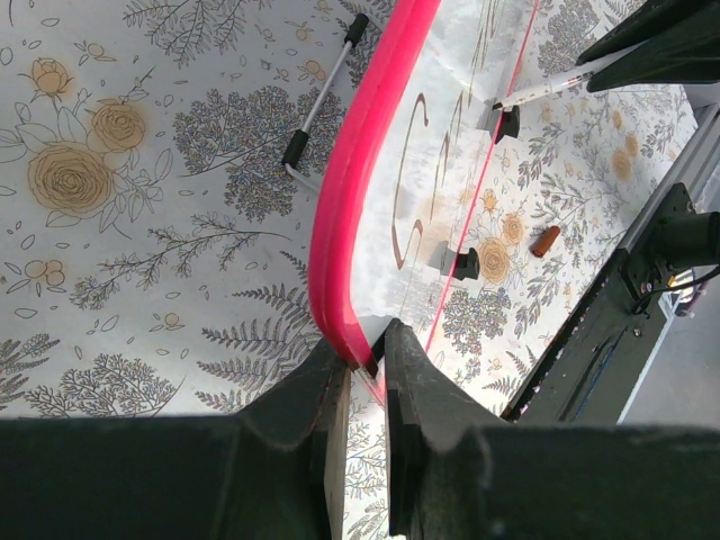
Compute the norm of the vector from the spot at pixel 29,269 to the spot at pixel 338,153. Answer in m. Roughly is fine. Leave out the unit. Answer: 0.25
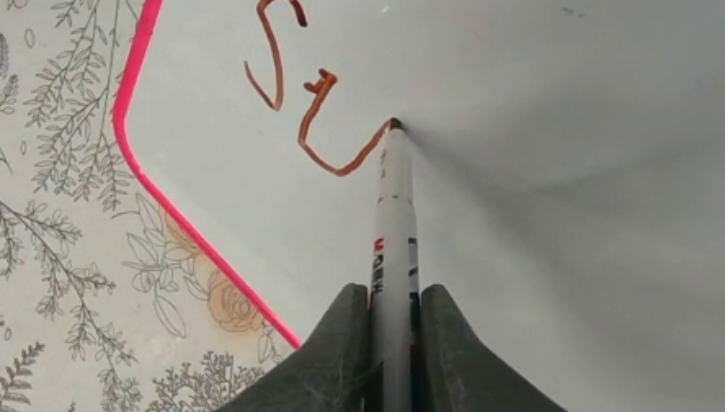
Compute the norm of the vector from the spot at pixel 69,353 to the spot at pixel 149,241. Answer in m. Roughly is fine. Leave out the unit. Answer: 0.06
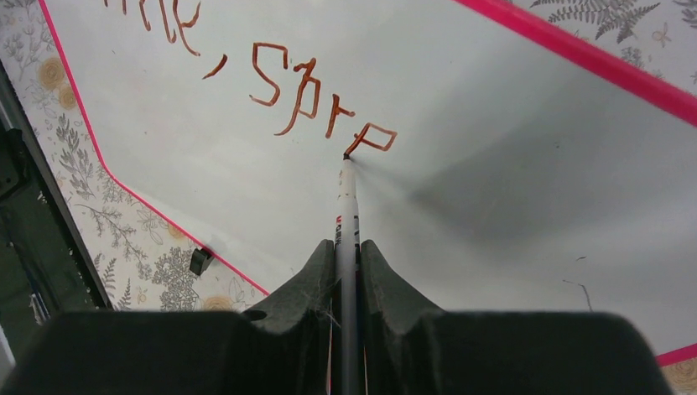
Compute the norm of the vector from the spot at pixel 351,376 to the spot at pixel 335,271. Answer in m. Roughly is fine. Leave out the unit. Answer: 0.04
